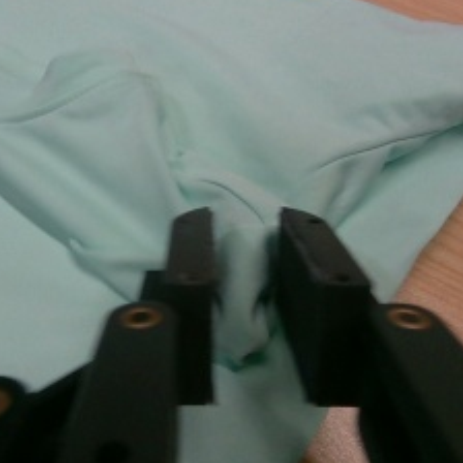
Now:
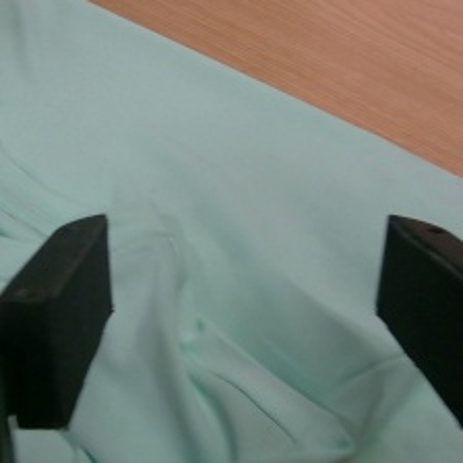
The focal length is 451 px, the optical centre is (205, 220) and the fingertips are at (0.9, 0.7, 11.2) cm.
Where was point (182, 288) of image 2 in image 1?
[163, 121]
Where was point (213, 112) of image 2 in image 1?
out of view
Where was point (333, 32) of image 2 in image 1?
out of view
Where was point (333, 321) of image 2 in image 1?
[302, 132]
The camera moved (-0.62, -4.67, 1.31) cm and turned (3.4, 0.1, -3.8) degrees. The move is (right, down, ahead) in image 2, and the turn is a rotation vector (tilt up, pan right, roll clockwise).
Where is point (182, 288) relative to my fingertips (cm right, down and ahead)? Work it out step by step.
Same point in image 1: (163, 121)
Lens distortion: small
Without the rotation = (163, 121) rotated by (-3.4, -0.1, 3.8) degrees = (168, 146)
Parallax in y = 146 - 288 = -142 px
Pixels from centre = 146 - 220 = -74 px
Depth = (focal length * move down - pixels from centre * move ahead) / parallax = (451 * (-4.67) - (-74) * 1.31) / (-142) = (-2106.17 - (-96.94)) / (-142) = -2009.23 / (-142) = 14.1 cm
Right of the camera = (x - centre x) * depth / focal length = (182 - 205) * 14.1 / 451 = -0.7 cm
Down from the camera = (y - centre y) * depth / focal length = (288 - 220) * 14.1 / 451 = 2.1 cm
From the fingertips = (right, down, depth) - fingertips = (-0.7, 2.1, 14.1) - (0.9, 0.7, 11.2) = (-1.6, 1.4, 2.9) cm
Between the fingers? no
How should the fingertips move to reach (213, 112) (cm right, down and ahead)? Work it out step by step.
Same point in image 1: out of view, so can't triangulate
Estimated depth ≈ 19.4 cm
Right of the camera = (x - centre x) * depth / focal length = (213 - 205) * 19.4 / 451 = 0.3 cm
Down from the camera = (y - centre y) * depth / focal length = (112 - 220) * 19.4 / 451 = -4.6 cm
From the fingertips = (right, down, depth) - fingertips = (0.3, -4.6, 19.4) - (0.9, 0.7, 11.2) = (-0.6, -5.3, 8.2) cm
Between the fingers? no
